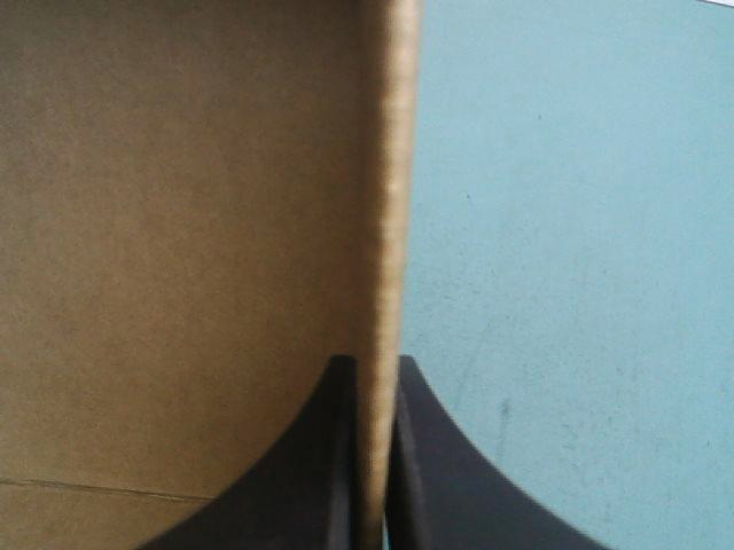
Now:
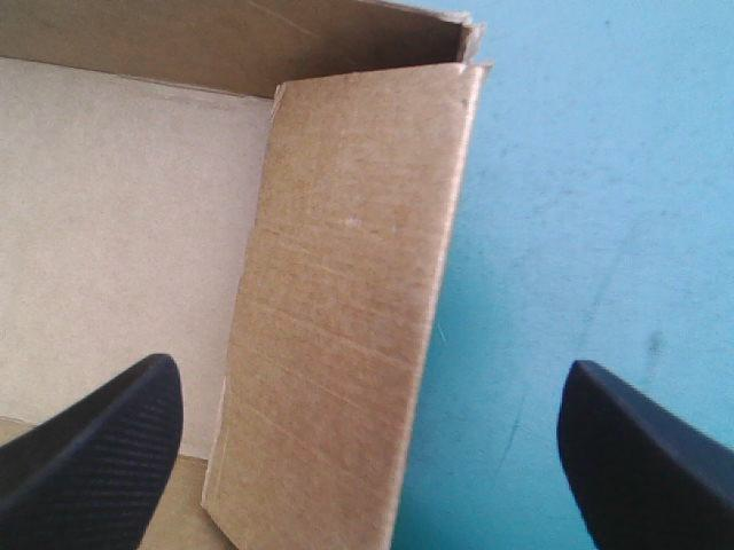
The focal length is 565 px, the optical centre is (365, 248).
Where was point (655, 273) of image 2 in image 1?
[503, 357]
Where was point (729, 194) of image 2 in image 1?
[548, 307]
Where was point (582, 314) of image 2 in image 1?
[455, 383]
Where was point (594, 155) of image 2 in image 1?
[463, 274]
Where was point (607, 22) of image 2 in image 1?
[470, 195]
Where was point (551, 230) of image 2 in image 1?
[435, 322]
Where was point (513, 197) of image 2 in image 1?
[410, 298]
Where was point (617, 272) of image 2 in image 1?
[479, 354]
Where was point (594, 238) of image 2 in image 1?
[463, 330]
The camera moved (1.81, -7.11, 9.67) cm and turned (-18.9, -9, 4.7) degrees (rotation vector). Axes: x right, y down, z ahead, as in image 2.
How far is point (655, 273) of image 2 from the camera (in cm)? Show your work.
Same point in image 1: (503, 357)
Lens distortion: small
Corrected for the turn = (503, 357) rotated by (18.9, 9, -4.7) degrees = (602, 153)
Disparity in y = 153 − 273 = -120 px
Pixels from centre = 153 − 248 = -95 px
Depth = (focal length × move down − pixels from centre × move ahead) / disparity = (565 × (-7.11) − (-95) × 9.67) / (-120) = (-4017.15 − (-918.65)) / (-120) = -3098.5 / (-120) = 25.8 cm
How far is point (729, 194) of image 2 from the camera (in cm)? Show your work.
Same point in image 1: (548, 307)
Lens distortion: small
Corrected for the turn = (548, 307) rotated by (18.9, 9, -4.7) degrees = (656, 95)
Disparity in y = 95 − 194 = -99 px
Pixels from centre = 95 − 248 = -153 px
Depth = (focal length × move down − pixels from centre × move ahead) / disparity = (565 × (-7.11) − (-153) × 9.67) / (-99) = (-4017.15 − (-1479.51)) / (-99) = -2537.64 / (-99) = 25.6 cm
